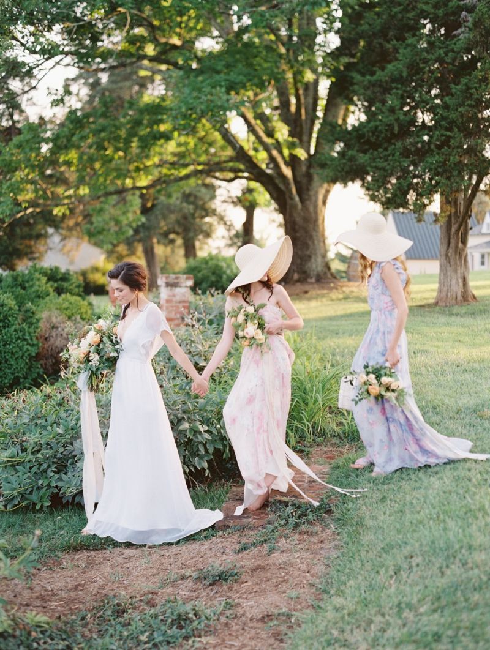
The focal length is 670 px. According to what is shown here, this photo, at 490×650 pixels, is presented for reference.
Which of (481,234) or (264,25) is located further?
(481,234)

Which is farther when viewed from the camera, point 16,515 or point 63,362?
point 63,362

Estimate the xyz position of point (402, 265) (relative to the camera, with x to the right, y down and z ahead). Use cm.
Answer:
(129, -49, 552)

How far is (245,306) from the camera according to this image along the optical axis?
5.36 metres

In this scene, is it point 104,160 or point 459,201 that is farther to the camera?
point 104,160

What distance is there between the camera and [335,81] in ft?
60.1

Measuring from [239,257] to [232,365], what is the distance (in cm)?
312

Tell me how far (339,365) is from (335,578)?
16.2 feet

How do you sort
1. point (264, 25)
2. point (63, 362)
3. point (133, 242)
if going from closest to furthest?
point (63, 362), point (264, 25), point (133, 242)

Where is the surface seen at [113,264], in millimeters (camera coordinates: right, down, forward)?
(-7214, -3298, 36688)

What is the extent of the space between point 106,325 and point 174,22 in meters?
13.9

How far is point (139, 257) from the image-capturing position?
40094mm

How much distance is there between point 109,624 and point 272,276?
293cm

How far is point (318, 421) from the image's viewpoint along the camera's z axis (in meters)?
7.45

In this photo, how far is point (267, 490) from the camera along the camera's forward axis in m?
5.55

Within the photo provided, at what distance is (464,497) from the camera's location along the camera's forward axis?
4.42 m

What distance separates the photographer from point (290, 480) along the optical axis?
17.7 ft

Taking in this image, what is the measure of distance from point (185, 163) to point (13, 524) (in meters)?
17.0

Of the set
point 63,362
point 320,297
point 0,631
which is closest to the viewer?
point 0,631

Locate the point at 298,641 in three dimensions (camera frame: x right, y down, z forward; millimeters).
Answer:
(281, 1660, 3521)

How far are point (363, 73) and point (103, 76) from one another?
1510 cm

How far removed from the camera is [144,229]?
33.5 m

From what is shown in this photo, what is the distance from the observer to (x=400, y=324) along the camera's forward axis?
207 inches
